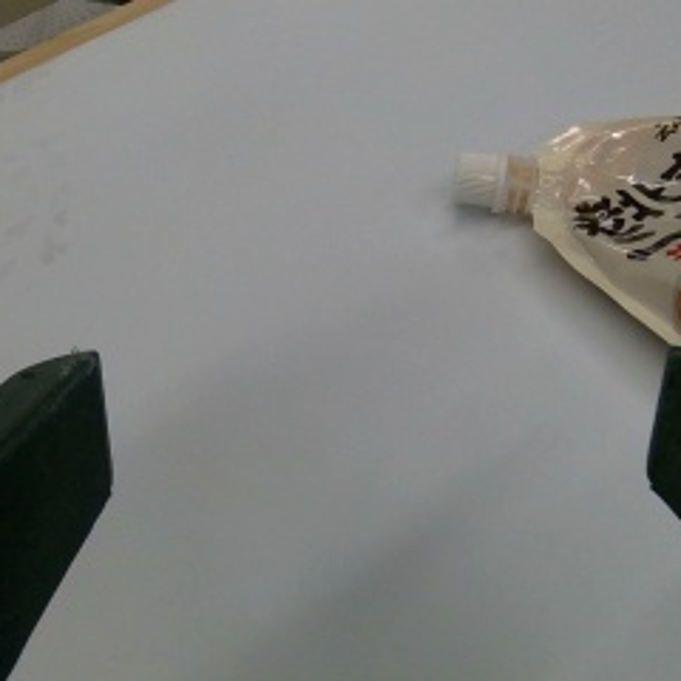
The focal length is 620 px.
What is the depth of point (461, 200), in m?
0.215
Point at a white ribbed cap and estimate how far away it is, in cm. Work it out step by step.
Pixel: (480, 180)
Opposite edges: (455, 183), (506, 183)
Size in pixels = 506 - 455 = 51 px
Real size: about 1.7 cm
Distance from the camera = focal length * real size / size in pixels = 620 * 1.7 / 51 = 20.7 cm
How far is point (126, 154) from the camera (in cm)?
29.1
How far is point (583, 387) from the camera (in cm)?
16.9
